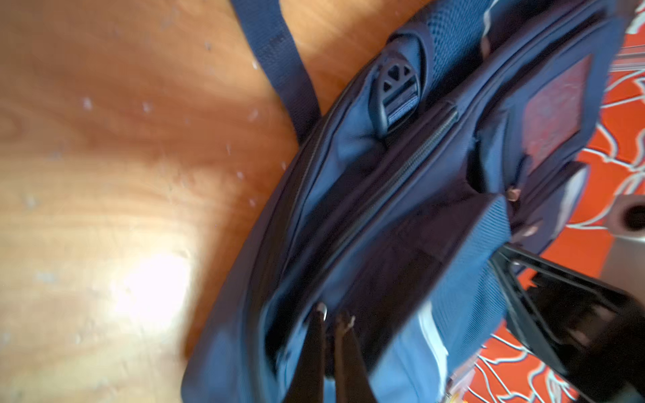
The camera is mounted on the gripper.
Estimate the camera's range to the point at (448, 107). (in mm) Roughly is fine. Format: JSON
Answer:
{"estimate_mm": 131}
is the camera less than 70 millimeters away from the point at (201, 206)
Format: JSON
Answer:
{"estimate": false}
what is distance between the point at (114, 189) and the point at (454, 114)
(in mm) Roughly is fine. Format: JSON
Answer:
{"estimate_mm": 175}
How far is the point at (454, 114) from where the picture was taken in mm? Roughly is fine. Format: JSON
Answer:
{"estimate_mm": 130}
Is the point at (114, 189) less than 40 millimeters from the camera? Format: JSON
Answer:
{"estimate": false}
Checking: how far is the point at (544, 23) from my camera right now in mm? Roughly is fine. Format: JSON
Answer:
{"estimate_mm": 148}
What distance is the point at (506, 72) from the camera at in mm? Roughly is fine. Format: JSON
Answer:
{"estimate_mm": 144}
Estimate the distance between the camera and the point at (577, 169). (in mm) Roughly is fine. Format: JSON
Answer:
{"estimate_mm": 231}
